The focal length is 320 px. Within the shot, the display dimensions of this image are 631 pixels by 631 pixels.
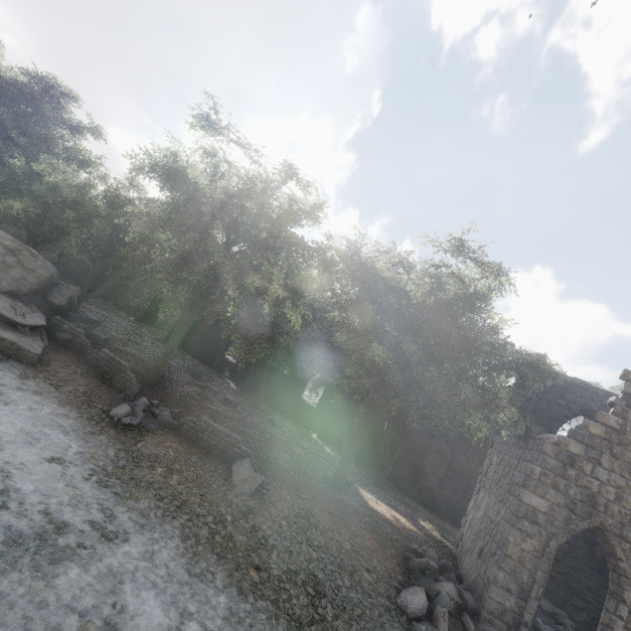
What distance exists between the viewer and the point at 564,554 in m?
13.6

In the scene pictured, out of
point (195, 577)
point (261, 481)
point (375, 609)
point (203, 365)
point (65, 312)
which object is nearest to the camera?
point (195, 577)

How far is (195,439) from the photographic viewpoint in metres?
12.0

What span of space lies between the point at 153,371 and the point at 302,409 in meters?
14.3

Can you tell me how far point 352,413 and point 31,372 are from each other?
508 inches

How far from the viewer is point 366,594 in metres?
9.09

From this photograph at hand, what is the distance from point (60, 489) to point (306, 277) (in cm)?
1250

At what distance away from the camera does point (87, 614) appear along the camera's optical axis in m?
5.63

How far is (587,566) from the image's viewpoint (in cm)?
1327

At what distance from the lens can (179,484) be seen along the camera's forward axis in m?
9.66

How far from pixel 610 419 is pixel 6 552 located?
15.8 metres

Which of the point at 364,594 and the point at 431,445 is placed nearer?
the point at 364,594

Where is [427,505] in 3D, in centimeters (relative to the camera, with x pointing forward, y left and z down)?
(2212, -782, 1323)

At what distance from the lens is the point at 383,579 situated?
9.95m

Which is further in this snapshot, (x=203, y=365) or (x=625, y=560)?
(x=203, y=365)

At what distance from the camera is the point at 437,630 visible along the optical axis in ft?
28.8

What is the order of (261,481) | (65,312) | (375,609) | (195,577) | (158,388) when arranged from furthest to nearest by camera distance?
(65,312)
(158,388)
(261,481)
(375,609)
(195,577)

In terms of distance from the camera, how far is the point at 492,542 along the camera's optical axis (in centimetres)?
1097

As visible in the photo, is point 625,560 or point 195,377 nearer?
point 625,560

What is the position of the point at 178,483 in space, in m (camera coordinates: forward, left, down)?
(9.68, 4.18, 5.13)

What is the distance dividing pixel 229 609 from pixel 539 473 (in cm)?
970

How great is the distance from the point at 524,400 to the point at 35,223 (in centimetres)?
2700

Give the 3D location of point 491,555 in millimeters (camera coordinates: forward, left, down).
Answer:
(10591, -5865, 8026)
